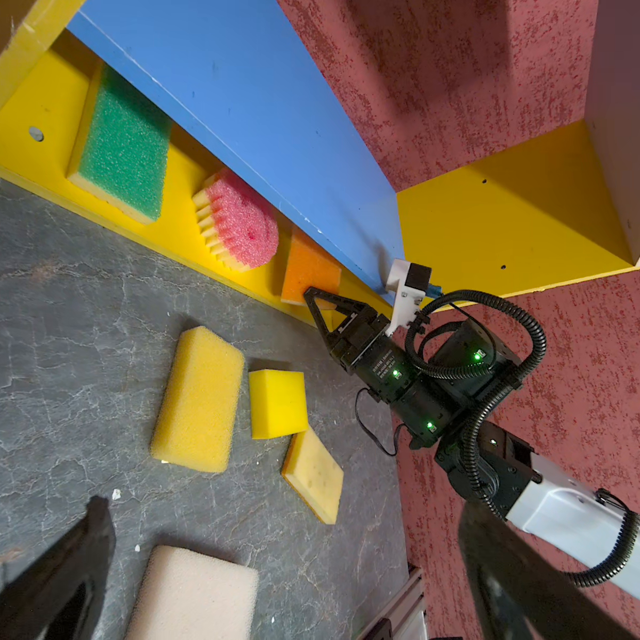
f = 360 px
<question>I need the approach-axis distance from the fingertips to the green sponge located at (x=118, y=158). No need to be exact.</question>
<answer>10 in</answer>
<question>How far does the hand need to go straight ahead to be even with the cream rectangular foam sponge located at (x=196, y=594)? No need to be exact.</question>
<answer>4 in</answer>
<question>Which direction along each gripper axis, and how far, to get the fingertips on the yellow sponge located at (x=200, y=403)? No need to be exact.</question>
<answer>3 in to the left, then 5 in down, then 8 in forward</answer>
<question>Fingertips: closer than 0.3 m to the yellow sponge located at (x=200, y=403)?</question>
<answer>yes</answer>
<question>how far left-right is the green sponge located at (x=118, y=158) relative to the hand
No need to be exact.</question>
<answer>5 in to the left</answer>
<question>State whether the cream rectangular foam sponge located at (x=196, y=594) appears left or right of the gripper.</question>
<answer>left</answer>
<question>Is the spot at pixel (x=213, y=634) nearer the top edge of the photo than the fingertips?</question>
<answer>no</answer>
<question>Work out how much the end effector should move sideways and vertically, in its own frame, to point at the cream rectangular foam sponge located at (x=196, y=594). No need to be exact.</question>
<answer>3 in to the left, then 9 in down</answer>
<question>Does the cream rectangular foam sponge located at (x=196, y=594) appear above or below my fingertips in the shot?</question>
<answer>below</answer>
